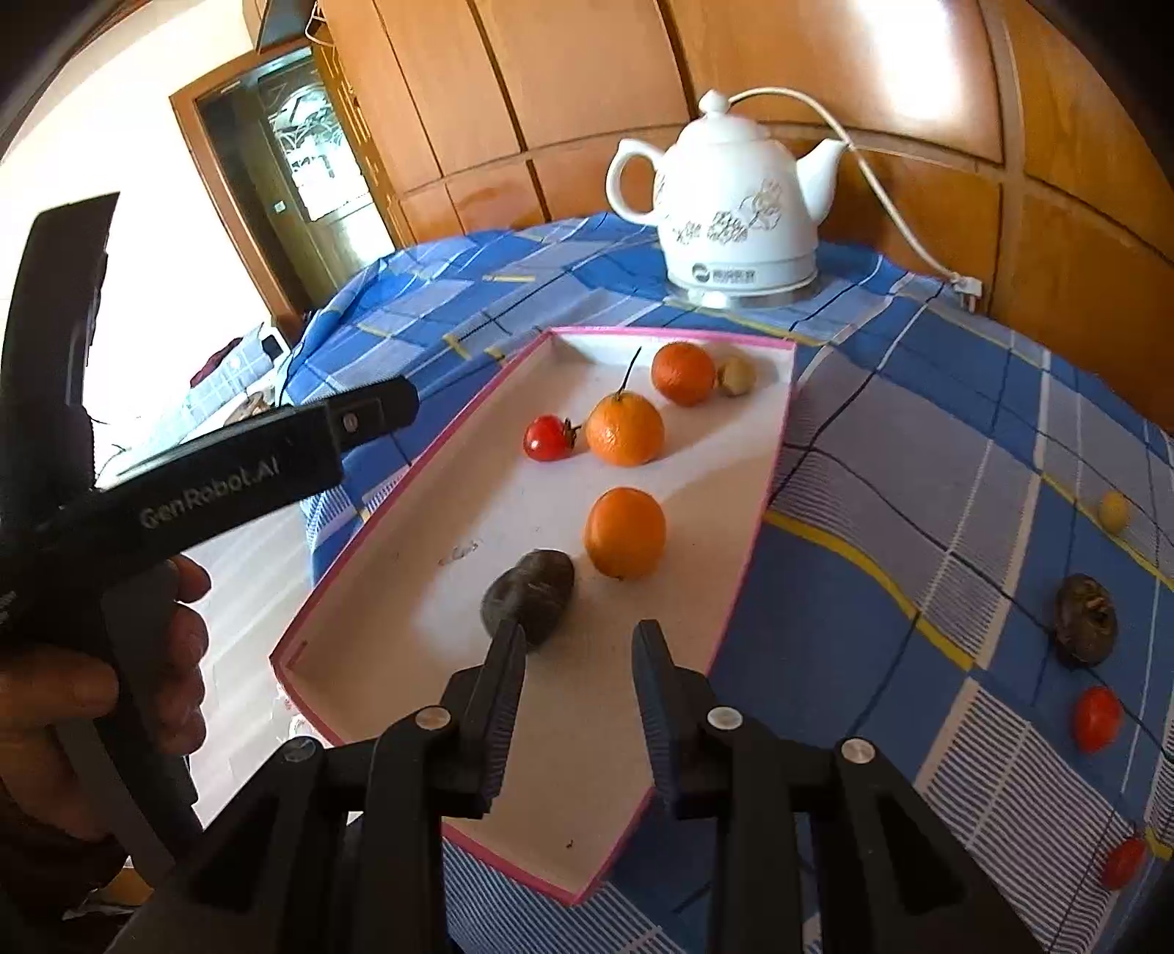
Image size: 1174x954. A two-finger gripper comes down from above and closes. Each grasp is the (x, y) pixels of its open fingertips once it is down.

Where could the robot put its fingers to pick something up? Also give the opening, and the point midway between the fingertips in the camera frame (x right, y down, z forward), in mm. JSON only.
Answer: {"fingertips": [[581, 547], [682, 545]], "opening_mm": 46, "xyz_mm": [24, 15, 200]}

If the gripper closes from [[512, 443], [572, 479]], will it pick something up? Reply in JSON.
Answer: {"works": true}

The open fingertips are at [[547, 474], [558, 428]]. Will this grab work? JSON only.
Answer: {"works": true}

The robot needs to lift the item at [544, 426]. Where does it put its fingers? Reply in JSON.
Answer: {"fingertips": [[517, 484], [584, 417]]}

